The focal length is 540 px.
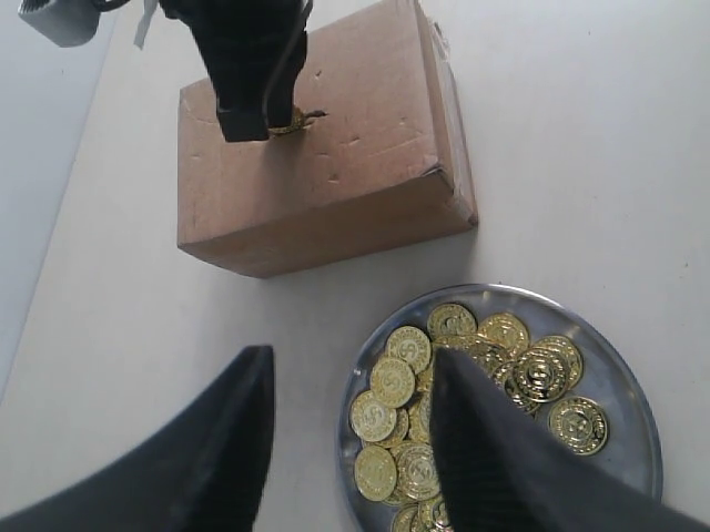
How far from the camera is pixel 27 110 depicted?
59.9 centimetres

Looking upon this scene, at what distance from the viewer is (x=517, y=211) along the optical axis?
1.294 feet

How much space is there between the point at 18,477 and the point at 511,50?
61.0 cm

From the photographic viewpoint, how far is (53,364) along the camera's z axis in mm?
571

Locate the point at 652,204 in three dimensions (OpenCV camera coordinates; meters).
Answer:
(0.194, -0.024, 0.356)

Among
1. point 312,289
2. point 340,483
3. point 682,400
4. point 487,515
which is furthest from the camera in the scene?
point 312,289

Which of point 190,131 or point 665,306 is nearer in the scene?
point 665,306

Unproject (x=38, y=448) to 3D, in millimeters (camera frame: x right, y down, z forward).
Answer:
(-312, 206, 547)

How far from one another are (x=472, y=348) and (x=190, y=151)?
0.820 feet

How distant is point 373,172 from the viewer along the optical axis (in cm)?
33.1

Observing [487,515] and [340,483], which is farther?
[340,483]

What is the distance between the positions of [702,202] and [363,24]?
244mm

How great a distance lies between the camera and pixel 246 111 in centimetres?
28.9

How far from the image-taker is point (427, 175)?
1.036 ft

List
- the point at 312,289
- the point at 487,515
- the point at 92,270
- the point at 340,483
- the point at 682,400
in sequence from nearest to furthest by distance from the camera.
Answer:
1. the point at 487,515
2. the point at 682,400
3. the point at 340,483
4. the point at 312,289
5. the point at 92,270

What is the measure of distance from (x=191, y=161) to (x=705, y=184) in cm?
34.7

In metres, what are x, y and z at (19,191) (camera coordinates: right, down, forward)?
(-0.361, -0.054, 0.597)

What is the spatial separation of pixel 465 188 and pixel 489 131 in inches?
2.80

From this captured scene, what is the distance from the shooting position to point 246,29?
0.25 m

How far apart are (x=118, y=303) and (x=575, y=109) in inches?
17.89

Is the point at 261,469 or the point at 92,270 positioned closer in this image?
the point at 261,469

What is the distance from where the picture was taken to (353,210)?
0.35m

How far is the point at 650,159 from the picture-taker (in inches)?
14.35
